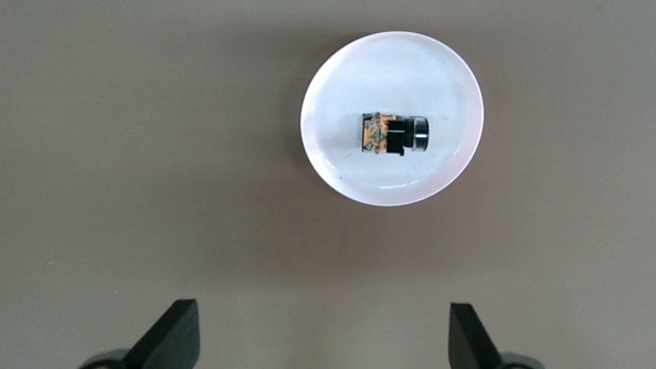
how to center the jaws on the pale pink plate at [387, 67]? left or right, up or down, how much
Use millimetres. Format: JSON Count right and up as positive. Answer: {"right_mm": 43, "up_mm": 117}
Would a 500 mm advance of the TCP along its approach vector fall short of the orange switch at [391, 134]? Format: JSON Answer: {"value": false}
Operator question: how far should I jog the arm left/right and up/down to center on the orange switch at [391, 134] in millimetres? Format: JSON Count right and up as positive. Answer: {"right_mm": 47, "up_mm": 53}
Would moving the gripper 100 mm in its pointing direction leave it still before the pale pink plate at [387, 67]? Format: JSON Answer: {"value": true}
